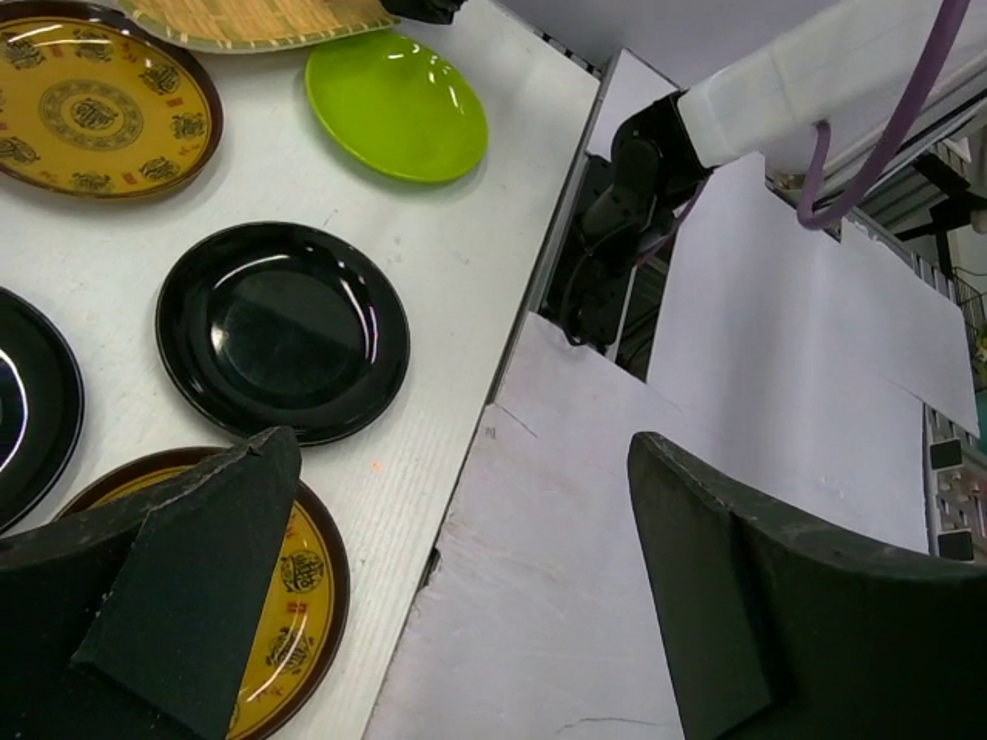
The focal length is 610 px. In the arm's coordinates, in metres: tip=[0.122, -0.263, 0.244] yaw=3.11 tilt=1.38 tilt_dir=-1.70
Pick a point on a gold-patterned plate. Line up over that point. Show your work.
Gold-patterned plate: pixel (303, 617)
Going straight down, the gripper lands at: (292, 574)
Offset right in the image ≈ 0.009 m
Offset up in the image ≈ -0.022 m
Image right, in the arm's axes = (cos(yaw), sin(yaw)) = (cos(3.11), sin(3.11)) = (-1.000, 0.032)
Image up, in the arm's axes = (-sin(yaw), cos(yaw)) = (-0.032, -1.000)
Move = offset right × image right + offset up × image up = 0.009 × (-1.000, 0.032) + (-0.022) × (-0.032, -1.000) = (-0.008, 0.022) m
Goal = tip + move = (0.122, -0.263) + (-0.008, 0.022) = (0.114, -0.241) m
Length of the move = √((-0.008)² + 0.022²) = 0.023 m
Already lined up (within 0.02 m)? 0.023 ≥ 0.02, so no
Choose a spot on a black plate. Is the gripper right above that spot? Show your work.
Black plate: pixel (282, 327)
Going straight down, the gripper lands at: (292, 574)
Offset right in the image ≈ -0.028 m
Offset up in the image ≈ 0.146 m
Image right, in the arm's axes = (cos(yaw), sin(yaw)) = (cos(3.11), sin(3.11)) = (-1.000, 0.032)
Image up, in the arm's axes = (-sin(yaw), cos(yaw)) = (-0.032, -1.000)
Move = offset right × image right + offset up × image up = -0.028 × (-1.000, 0.032) + 0.146 × (-0.032, -1.000) = (0.023, -0.147) m
Goal = tip + move = (0.122, -0.263) + (0.023, -0.147) = (0.145, -0.410) m
Length of the move = √(0.023² + (-0.147)²) = 0.149 m
Lined up (within 0.02 m)? 0.149 ≥ 0.02, so no
